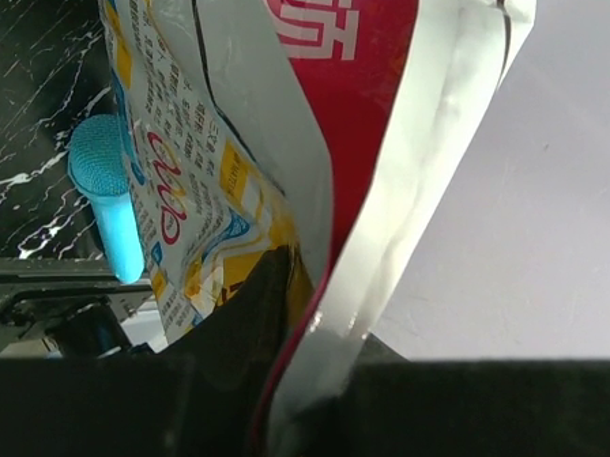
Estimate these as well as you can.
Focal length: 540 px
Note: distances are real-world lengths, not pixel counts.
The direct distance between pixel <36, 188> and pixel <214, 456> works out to 35.7 centimetres.
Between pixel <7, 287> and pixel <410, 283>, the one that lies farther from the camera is pixel <410, 283>.
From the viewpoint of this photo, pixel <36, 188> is 35.1 centimetres away.
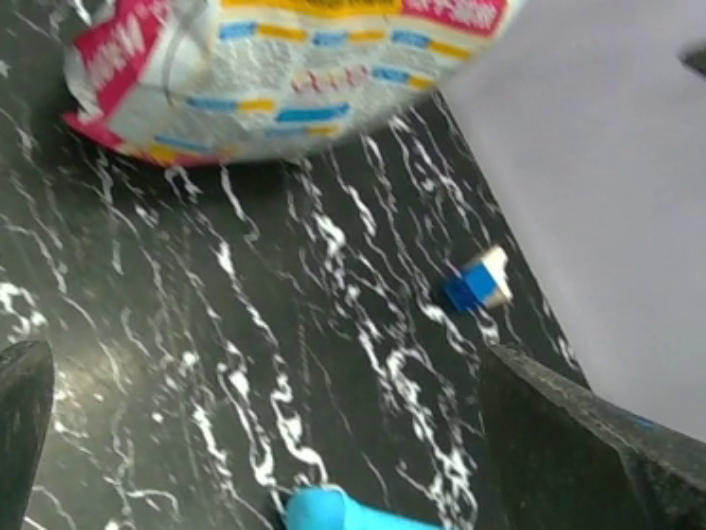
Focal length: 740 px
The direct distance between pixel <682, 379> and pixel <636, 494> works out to 81.9 centimetres.
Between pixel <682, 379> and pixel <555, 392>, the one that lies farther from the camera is pixel <682, 379>.
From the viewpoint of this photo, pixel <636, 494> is 9.0 centimetres away.
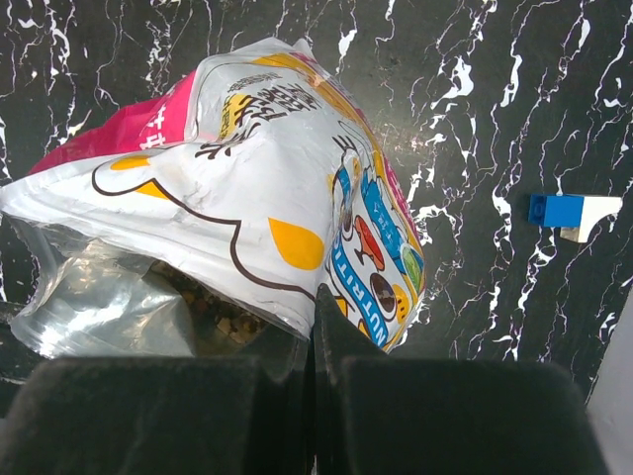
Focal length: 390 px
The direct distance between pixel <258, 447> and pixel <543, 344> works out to 51.5 centimetres.
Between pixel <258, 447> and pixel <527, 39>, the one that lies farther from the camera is pixel <527, 39>.
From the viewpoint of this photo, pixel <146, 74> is 39.9 centimetres away.
